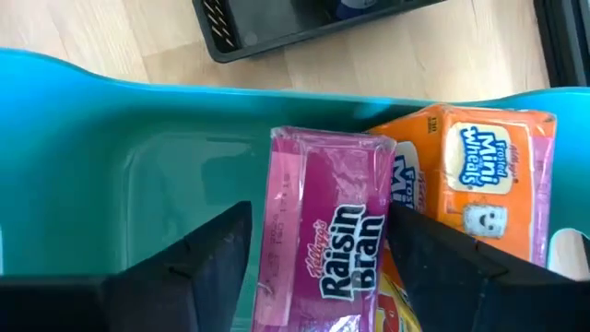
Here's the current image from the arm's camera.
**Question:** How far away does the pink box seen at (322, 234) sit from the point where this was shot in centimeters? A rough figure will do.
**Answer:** ~9 cm

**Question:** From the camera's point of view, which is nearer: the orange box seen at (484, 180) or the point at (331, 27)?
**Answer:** The orange box seen at (484, 180)

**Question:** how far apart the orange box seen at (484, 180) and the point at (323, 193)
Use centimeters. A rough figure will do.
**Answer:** ~5 cm

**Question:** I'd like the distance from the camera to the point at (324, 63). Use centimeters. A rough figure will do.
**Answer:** ~21 cm

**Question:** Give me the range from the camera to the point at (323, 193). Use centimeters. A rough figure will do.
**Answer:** ~9 cm

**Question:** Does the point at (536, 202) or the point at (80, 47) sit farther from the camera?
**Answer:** The point at (80, 47)

